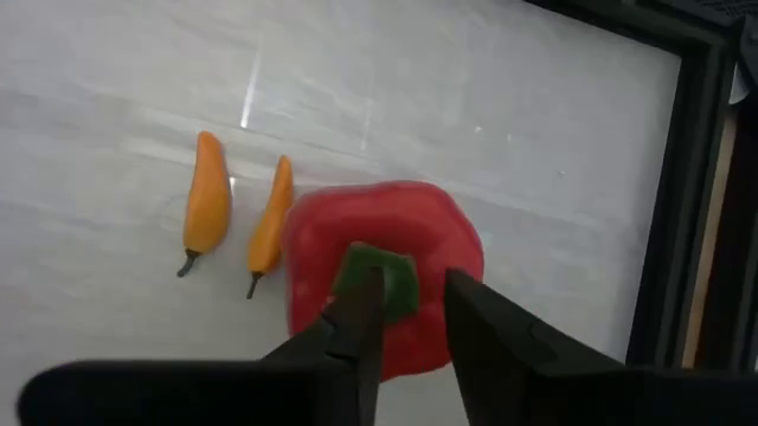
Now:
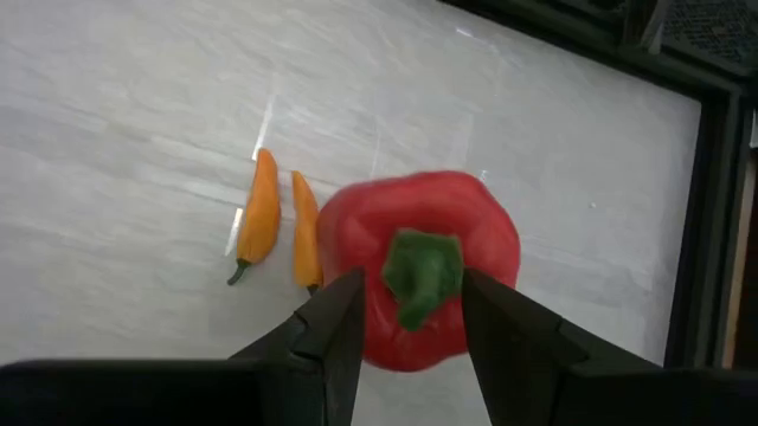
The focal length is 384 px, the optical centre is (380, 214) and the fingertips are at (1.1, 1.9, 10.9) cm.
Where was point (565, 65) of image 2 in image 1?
[549, 25]
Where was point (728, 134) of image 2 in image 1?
[707, 89]
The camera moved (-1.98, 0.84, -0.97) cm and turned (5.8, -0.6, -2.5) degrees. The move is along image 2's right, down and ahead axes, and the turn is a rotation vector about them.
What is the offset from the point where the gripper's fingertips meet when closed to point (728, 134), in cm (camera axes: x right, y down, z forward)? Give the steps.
Match in image 1: (707, 89)
Lens distortion: small, but the parallax is too slight for a reliable depth
Estimated depth: about 23.8 cm
Right of the camera: about 21.9 cm
Down from the camera: about -5.1 cm
Offset = (right, down, depth) - fingertips = (21.9, -5.1, 23.8) - (1.1, 1.9, 10.9) = (20.8, -7.0, 12.9) cm
If I closed now, would that point be between the fingertips? no
